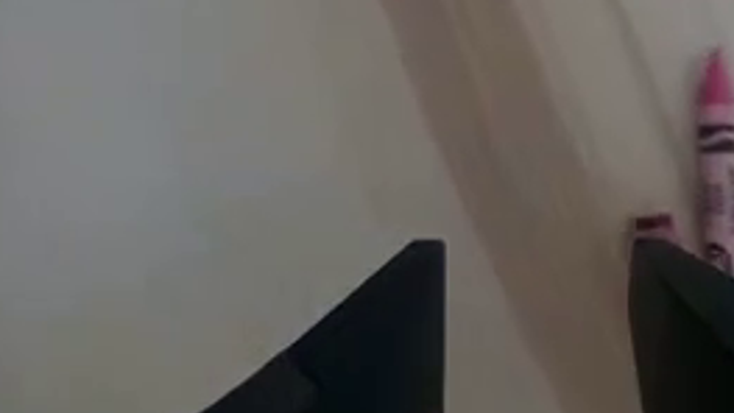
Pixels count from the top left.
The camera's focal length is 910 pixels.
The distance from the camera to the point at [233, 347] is 18 centimetres.
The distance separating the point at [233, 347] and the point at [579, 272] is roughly 7 centimetres.
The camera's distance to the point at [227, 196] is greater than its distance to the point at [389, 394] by 12 centimetres.
